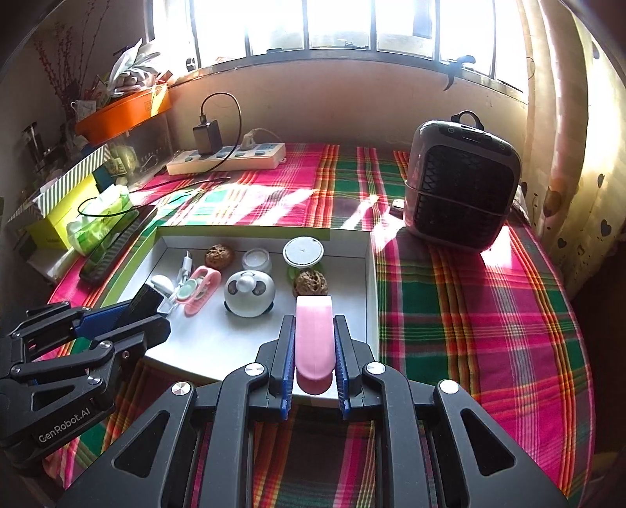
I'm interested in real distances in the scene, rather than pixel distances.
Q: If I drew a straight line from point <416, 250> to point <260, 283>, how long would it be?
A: 16.4 centimeters
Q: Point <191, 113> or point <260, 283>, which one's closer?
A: point <260, 283>
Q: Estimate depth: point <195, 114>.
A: 48.4 centimeters
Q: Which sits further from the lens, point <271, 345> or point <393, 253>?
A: point <393, 253>
